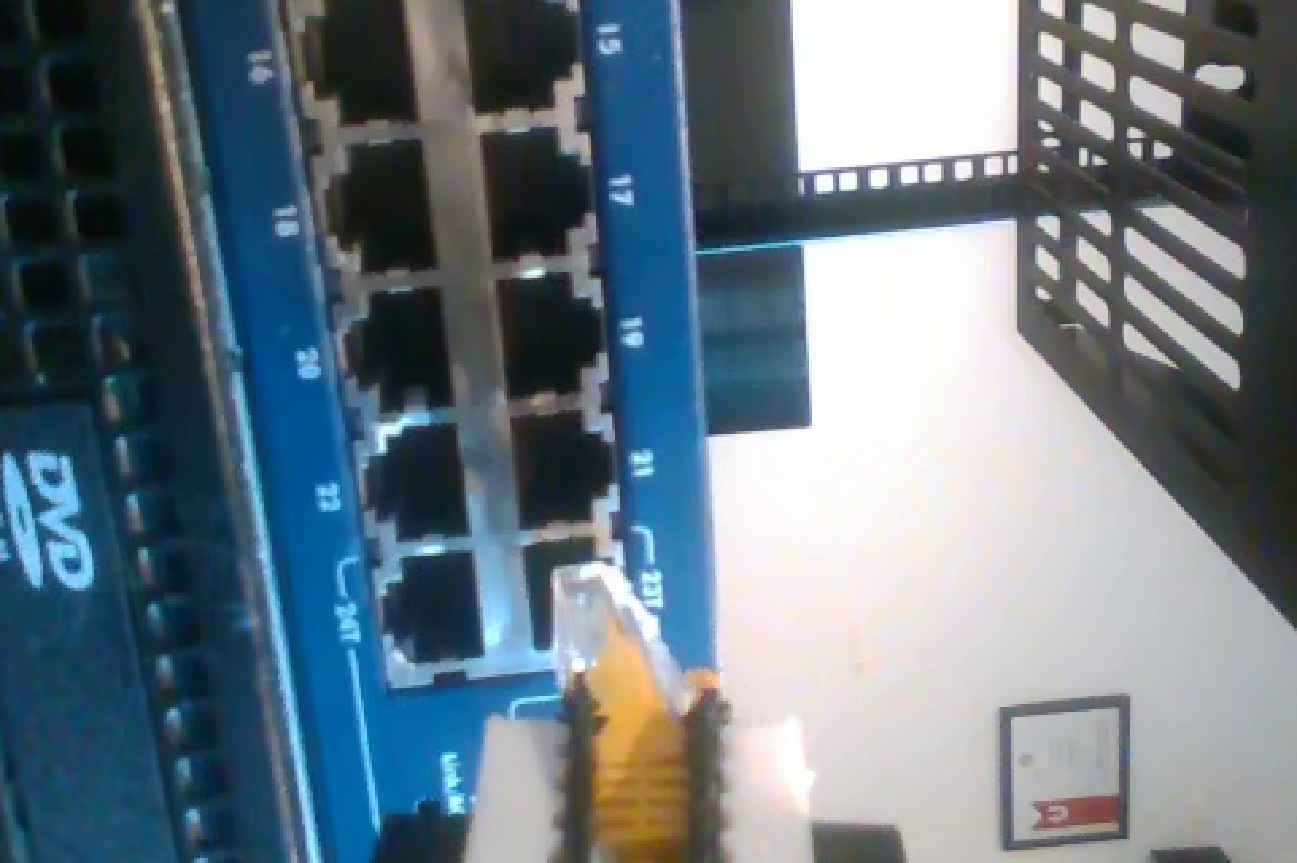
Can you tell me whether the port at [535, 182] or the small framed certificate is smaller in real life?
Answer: port
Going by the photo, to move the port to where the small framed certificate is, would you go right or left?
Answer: right
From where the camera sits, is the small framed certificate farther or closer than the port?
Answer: farther
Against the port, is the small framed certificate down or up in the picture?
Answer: down
